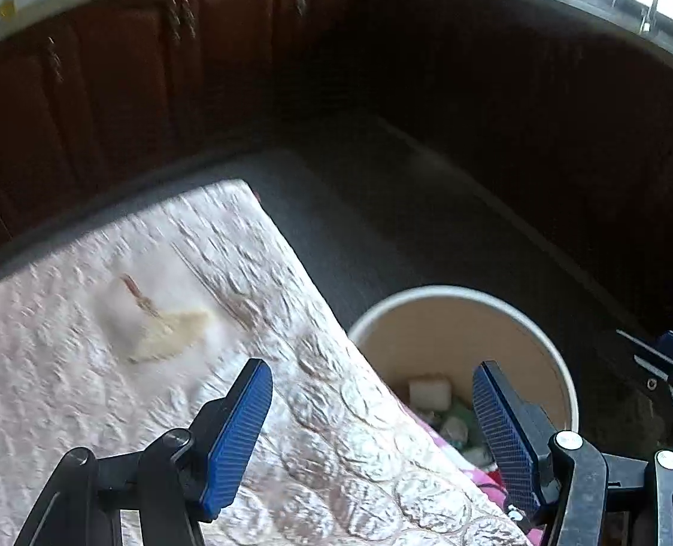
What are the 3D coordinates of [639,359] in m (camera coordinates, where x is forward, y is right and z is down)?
(0.119, 0.132, 0.038)

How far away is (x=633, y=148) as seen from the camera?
0.71m

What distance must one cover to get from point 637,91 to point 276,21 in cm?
115.4

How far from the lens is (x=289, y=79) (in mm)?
1283

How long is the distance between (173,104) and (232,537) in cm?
128.1

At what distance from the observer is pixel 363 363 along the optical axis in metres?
0.25

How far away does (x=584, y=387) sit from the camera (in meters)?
0.80

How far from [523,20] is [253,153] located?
112.4 centimetres

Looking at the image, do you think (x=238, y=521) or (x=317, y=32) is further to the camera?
(x=317, y=32)

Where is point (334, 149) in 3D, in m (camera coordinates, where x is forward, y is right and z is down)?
(1.494, -0.015, -0.520)

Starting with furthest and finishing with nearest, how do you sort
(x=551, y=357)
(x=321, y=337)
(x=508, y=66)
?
(x=508, y=66)
(x=551, y=357)
(x=321, y=337)

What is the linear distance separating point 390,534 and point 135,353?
0.22m

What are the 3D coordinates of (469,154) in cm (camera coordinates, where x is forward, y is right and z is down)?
(123.5, 47.7, -43.5)

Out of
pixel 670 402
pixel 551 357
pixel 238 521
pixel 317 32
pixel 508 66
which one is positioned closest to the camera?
pixel 670 402

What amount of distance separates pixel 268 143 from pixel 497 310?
1.29 meters

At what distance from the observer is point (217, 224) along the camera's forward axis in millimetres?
345

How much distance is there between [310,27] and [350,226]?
0.78 m

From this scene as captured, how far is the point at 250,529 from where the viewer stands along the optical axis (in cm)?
17.0

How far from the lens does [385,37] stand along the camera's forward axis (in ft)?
4.17

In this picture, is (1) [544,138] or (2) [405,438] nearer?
(2) [405,438]

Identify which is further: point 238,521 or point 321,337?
point 321,337

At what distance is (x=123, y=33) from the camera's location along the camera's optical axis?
805mm

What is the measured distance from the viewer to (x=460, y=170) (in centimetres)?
130.3
